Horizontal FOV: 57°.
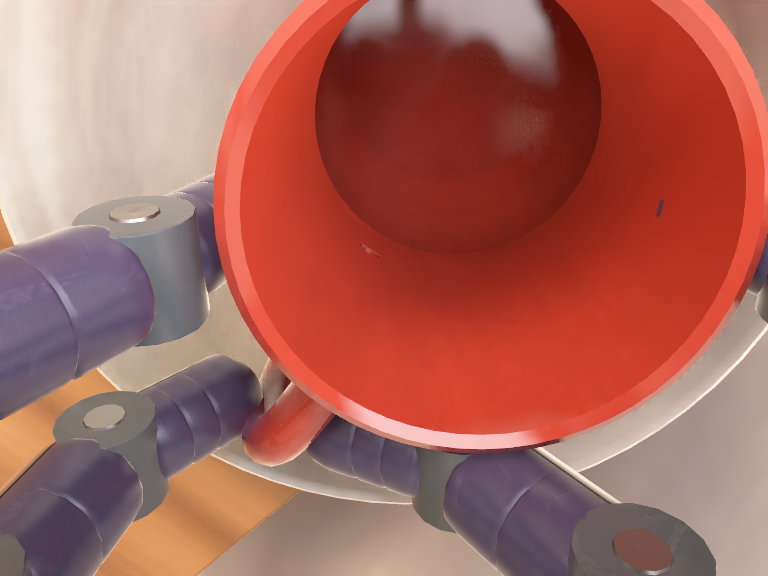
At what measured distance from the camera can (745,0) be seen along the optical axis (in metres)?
0.151

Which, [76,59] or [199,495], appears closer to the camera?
[76,59]

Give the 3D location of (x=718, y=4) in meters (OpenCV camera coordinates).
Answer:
(0.074, -0.063, 0.157)

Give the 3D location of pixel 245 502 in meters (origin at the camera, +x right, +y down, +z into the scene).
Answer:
(-0.051, 0.079, 0.262)

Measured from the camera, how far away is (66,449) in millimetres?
130

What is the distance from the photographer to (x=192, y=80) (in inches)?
7.09

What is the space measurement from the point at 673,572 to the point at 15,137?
0.491 ft

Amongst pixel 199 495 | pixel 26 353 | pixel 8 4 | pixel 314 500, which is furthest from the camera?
pixel 314 500

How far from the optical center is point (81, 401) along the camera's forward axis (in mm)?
145

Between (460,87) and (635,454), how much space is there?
0.157m

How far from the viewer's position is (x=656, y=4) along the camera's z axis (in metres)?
0.094

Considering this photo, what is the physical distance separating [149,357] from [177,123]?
0.199 ft

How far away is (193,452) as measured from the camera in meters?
0.147

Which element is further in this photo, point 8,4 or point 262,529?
point 262,529

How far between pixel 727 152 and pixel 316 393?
2.97 inches

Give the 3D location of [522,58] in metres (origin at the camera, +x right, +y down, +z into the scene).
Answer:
(0.034, -0.056, 0.173)

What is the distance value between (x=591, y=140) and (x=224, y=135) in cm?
11.0

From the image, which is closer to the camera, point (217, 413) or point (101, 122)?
point (217, 413)

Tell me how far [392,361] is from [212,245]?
0.139ft

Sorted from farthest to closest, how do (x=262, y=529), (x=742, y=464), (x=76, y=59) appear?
(x=262, y=529) → (x=742, y=464) → (x=76, y=59)

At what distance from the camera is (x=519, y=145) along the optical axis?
0.182m

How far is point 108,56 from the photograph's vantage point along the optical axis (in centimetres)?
16.8

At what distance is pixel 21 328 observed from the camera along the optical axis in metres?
0.093
